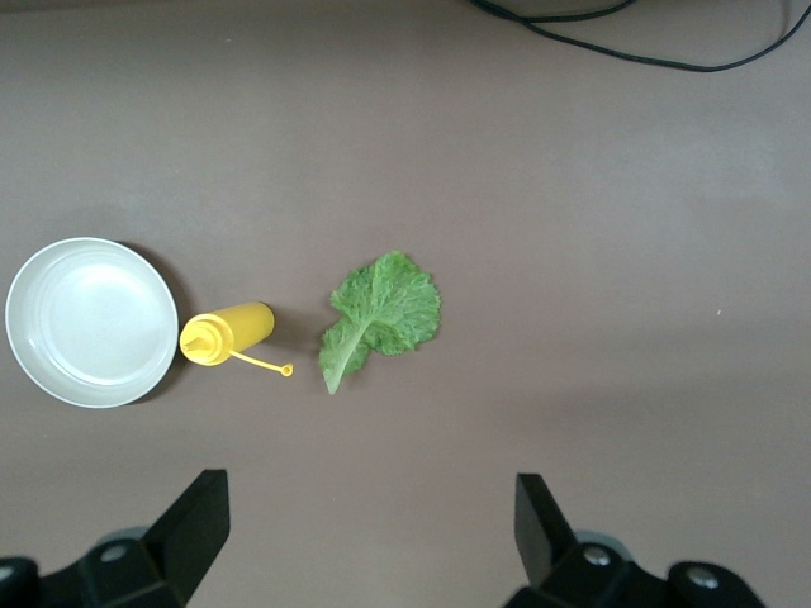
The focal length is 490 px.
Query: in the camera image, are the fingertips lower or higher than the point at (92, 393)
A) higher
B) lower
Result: B
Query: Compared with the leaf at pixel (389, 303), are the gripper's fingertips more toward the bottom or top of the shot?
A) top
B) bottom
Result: B
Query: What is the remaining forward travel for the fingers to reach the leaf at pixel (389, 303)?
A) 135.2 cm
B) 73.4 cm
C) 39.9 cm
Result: C
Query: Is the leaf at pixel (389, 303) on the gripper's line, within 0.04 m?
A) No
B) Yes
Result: B
